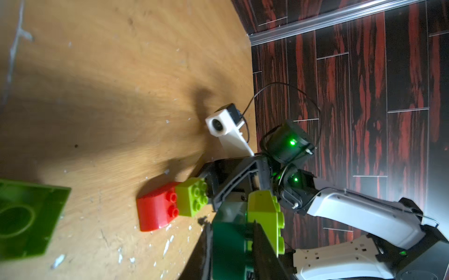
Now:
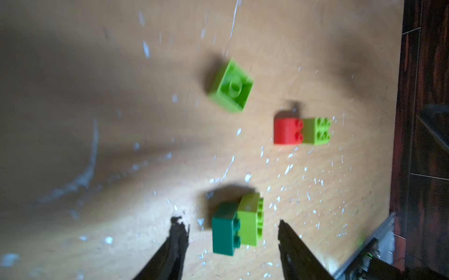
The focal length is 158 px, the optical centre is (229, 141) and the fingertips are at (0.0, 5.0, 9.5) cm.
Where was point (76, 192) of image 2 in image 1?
out of view
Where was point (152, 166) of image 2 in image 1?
out of view
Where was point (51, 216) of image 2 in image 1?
out of view
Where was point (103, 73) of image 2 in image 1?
out of view
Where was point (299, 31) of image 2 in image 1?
[162, 79]
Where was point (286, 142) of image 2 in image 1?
[157, 225]
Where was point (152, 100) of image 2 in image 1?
out of view
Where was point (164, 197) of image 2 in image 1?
out of view
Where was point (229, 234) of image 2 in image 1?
out of view
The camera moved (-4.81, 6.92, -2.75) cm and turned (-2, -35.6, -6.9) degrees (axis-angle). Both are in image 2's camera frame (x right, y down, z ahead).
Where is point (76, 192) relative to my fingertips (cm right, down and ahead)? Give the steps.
In image 1: out of view, so can't triangulate
Estimated depth ≈ 10.8 cm
Right of the camera ≈ -10.6 cm
Down from the camera ≈ 3.3 cm
Offset = (right, down, depth) − fingertips = (-10.6, 3.3, 10.8) − (0.0, 5.0, 9.5) = (-10.6, -1.7, 1.3) cm
Between the fingers? no
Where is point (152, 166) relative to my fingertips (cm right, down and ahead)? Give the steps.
In image 1: out of view, so can't triangulate
Estimated depth ≈ 13.2 cm
Right of the camera ≈ -6.5 cm
Down from the camera ≈ 1.9 cm
Offset = (right, down, depth) − fingertips = (-6.5, 1.9, 13.2) − (0.0, 5.0, 9.5) = (-6.5, -3.1, 3.7) cm
Between the fingers? no
